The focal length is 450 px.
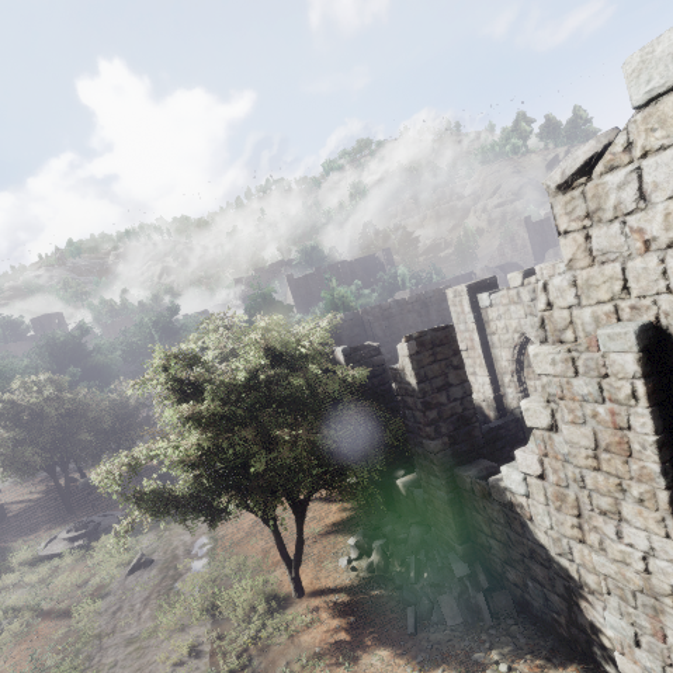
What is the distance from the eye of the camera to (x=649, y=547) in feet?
18.5

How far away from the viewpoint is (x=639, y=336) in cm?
516

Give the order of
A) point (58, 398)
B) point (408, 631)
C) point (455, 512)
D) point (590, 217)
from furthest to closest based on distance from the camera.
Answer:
1. point (58, 398)
2. point (455, 512)
3. point (408, 631)
4. point (590, 217)

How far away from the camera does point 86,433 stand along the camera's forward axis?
1042 inches

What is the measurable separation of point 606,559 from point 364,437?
6.14 metres

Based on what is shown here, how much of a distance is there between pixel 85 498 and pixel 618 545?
1291 inches

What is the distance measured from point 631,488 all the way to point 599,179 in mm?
3729

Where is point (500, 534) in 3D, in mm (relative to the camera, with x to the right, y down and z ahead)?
(3402, 4173, 9290)

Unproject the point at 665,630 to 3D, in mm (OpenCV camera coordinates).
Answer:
(4205, 3798, 5750)

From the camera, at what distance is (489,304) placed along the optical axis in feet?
51.3

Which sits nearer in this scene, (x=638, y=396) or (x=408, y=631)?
(x=638, y=396)

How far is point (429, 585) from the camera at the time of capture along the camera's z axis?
413 inches

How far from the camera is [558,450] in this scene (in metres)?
7.12

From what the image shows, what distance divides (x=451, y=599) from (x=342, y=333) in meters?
16.9

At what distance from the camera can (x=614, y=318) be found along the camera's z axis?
5.69m

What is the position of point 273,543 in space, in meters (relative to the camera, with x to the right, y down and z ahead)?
(-2.31, 7.51, 15.56)

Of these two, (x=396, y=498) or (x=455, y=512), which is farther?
(x=396, y=498)

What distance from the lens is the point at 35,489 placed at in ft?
116

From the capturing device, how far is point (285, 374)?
11.1 meters

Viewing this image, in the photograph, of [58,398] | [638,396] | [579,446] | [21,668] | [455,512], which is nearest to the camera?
[638,396]

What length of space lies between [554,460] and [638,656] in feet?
9.31

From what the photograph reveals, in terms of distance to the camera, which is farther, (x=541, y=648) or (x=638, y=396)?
(x=541, y=648)

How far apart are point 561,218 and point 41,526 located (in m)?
31.4
